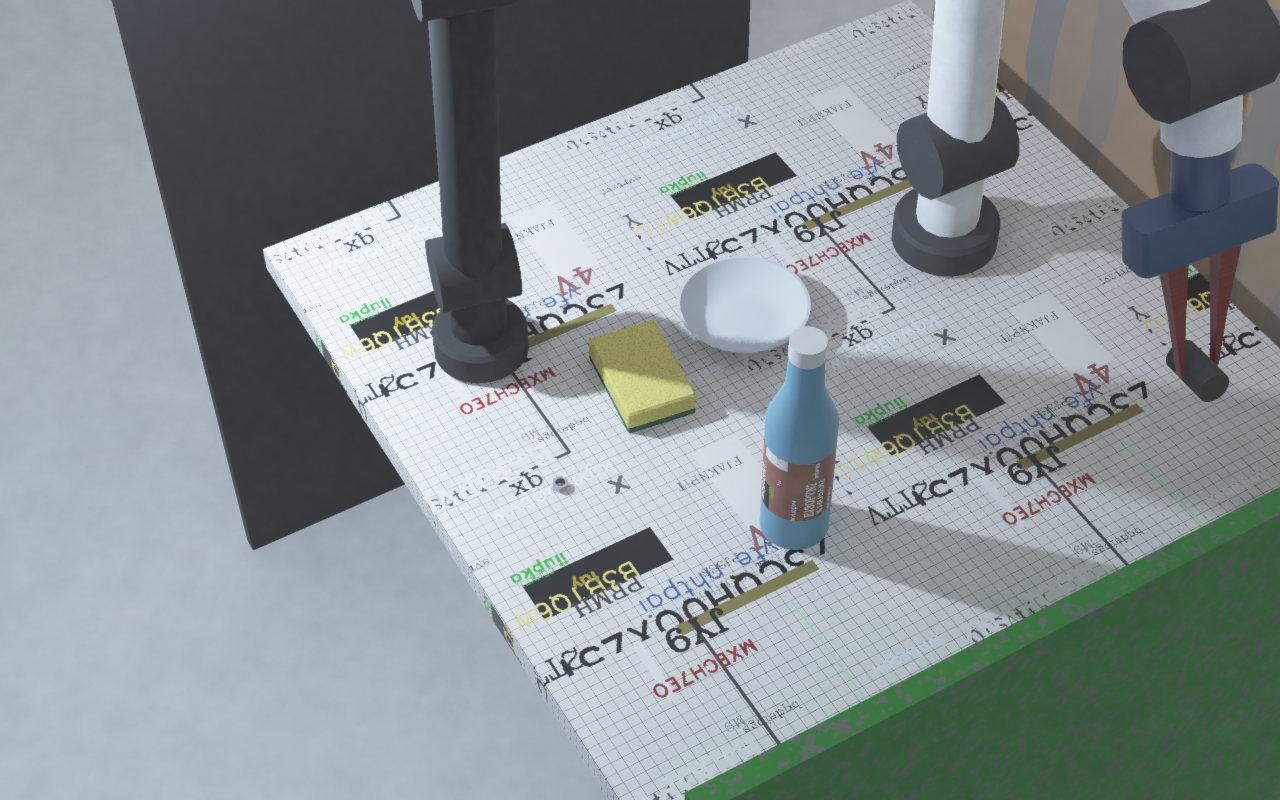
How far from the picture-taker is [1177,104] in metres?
1.48

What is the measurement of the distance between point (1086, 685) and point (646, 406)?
0.47 m

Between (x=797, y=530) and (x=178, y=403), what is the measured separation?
59.82 inches

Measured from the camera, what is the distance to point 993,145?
6.174 feet

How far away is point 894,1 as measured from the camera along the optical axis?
142.66 inches

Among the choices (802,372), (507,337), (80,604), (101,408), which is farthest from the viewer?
(101,408)

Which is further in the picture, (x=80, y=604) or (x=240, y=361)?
(x=80, y=604)

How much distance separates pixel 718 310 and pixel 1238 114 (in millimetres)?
577

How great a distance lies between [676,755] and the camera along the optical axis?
1.63 meters

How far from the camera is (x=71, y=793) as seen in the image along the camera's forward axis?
2.60m

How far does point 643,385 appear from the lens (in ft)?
6.08

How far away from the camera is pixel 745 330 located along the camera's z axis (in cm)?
192.6

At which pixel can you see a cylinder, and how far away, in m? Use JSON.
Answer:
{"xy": [1201, 373], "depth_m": 1.671}

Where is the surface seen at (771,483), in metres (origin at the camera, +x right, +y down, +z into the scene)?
(0.109, 0.069, 1.713)

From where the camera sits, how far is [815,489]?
1705mm

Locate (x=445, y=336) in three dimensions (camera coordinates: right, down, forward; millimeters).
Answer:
(-177, -58, 1882)

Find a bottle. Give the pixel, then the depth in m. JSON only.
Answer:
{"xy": [800, 448], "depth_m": 1.661}

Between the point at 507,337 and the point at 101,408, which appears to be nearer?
the point at 507,337

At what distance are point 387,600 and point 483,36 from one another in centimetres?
137.7
